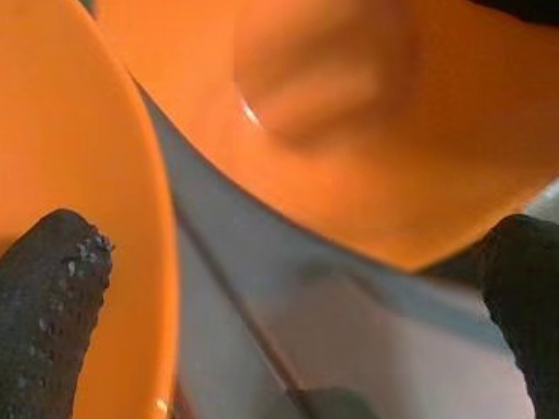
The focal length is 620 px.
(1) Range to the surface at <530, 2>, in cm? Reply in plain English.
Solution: The range from the camera to the surface at <530, 2> is 24.1 centimetres.
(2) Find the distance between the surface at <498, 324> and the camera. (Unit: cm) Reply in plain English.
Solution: The range from the camera to the surface at <498, 324> is 9.8 centimetres.
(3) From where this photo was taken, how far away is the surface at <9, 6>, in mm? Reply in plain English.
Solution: The depth of the surface at <9, 6> is 136 millimetres.
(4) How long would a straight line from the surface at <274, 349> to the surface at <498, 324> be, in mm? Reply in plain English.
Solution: A straight line from the surface at <274, 349> to the surface at <498, 324> would be 40 millimetres long.
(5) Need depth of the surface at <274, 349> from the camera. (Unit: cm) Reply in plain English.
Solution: From the viewpoint of this photo, the surface at <274, 349> is 11.5 centimetres away.
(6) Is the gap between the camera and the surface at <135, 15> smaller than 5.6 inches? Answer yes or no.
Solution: no
